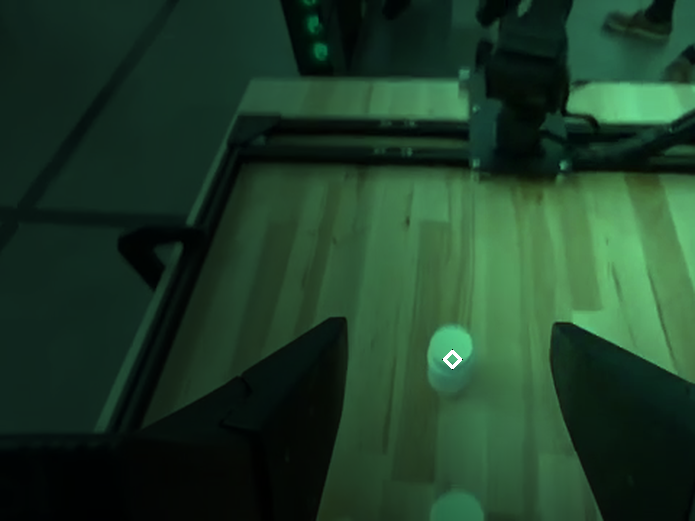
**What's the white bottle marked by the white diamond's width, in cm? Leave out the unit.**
3.9

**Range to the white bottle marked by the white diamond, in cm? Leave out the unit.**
38.5

